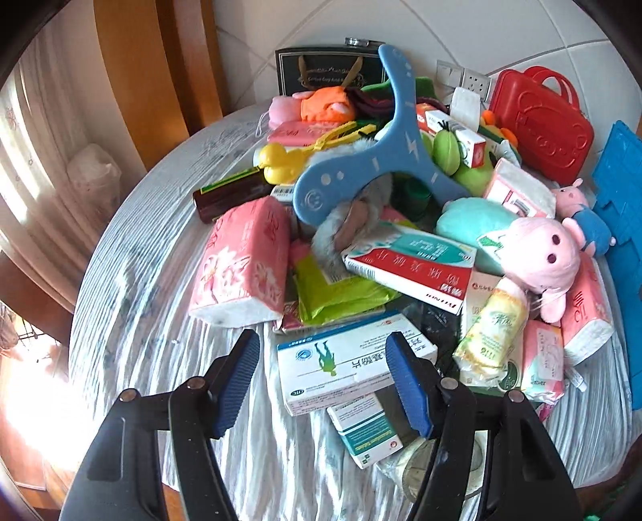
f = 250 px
What's the range from the camera to the smaller teal-and-white box at x=365, y=435 in millimeters? Roughly is fine. 148 mm.
Work out how far the blue boomerang is from the camera's viewpoint. Answer in millimeters. Roughly is fine. That's 222 mm.
What is the true length of the pink tissue pack, not its size in pixels in millimeters? Roughly is fine. Approximately 123 mm.
When you look at this picture and think about how far things are from the camera, which would you say is nearer, the black gift bag or the pink tissue pack? Should be the pink tissue pack.
